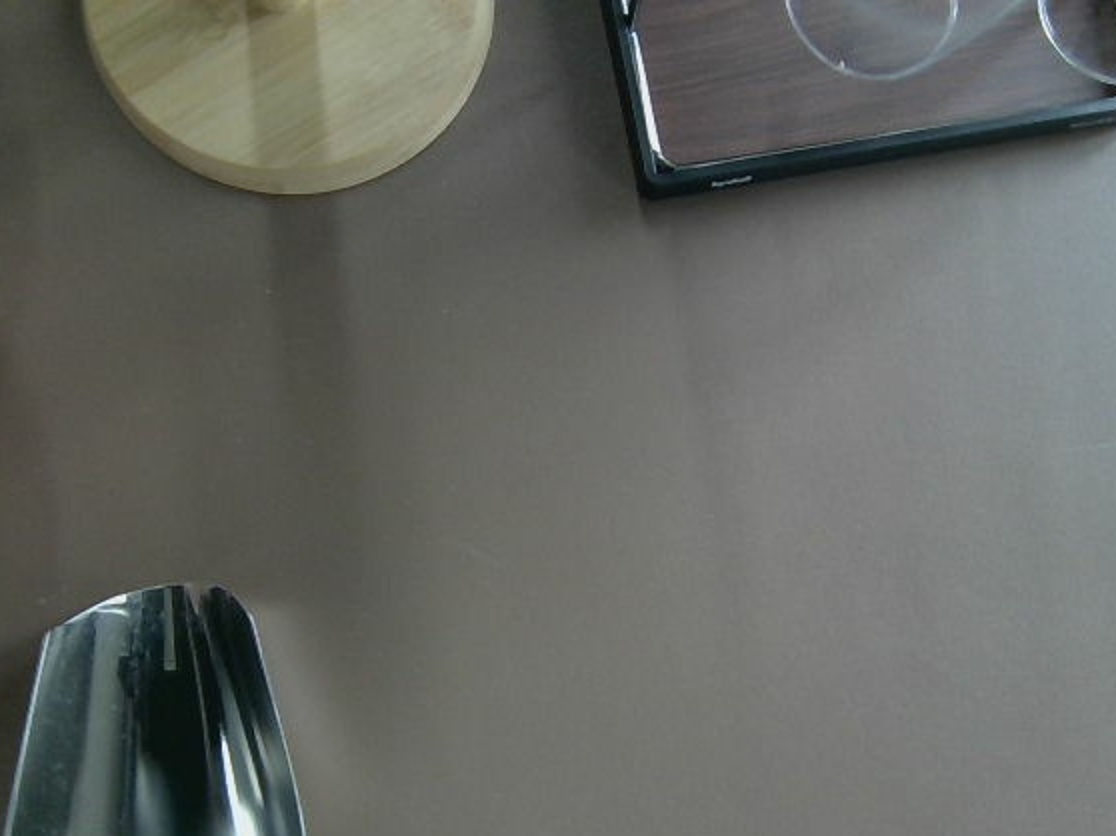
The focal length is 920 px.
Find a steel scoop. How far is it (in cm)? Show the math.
Location: (147, 801)
Edge pixels: (15, 773), (293, 773)
Apparent size = 293 − 15 = 278 px
Real size ≈ 8.7 cm
Distance = focal length × real size / apparent size = 920 × 8.7 / 278 = 28.8 cm
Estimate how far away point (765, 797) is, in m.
0.341
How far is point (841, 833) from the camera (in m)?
0.342
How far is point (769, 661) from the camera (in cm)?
34.4
